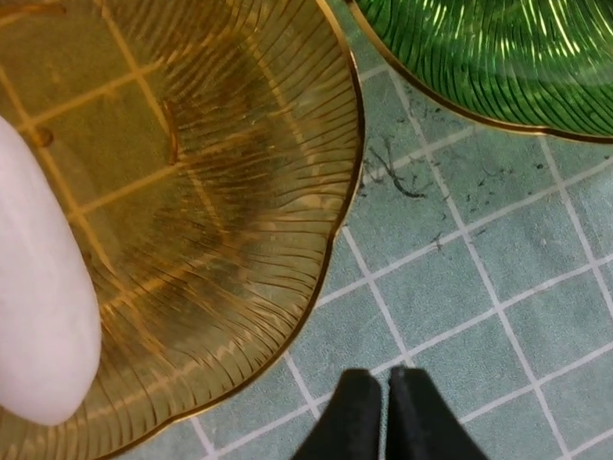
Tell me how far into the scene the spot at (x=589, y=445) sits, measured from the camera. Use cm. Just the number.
32.2
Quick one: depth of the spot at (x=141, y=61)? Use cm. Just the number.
29.7
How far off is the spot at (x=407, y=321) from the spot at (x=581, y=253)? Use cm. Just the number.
8.5
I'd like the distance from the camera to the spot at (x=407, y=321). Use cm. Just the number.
31.3
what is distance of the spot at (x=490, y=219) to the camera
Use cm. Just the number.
31.1
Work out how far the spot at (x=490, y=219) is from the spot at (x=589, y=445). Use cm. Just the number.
11.9
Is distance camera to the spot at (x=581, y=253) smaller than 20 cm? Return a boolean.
false
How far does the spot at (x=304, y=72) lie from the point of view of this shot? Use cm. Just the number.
28.5
